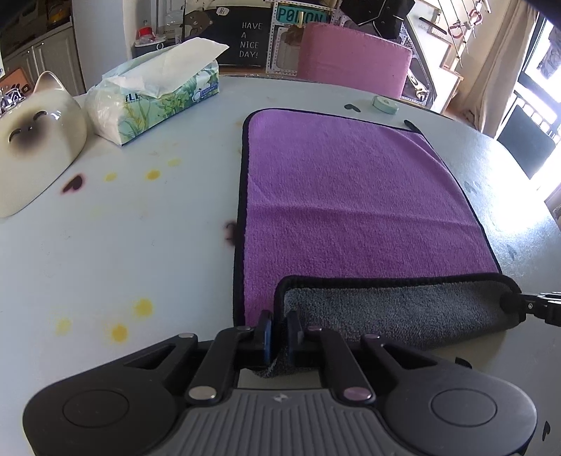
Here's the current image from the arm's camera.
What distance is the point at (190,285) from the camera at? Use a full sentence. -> From where the picture was taken, the point at (190,285) is about 18.1 centimetres away.
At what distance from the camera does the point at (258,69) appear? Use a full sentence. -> The point at (258,69) is at a depth of 156.1 centimetres.
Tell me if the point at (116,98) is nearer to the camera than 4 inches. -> No.
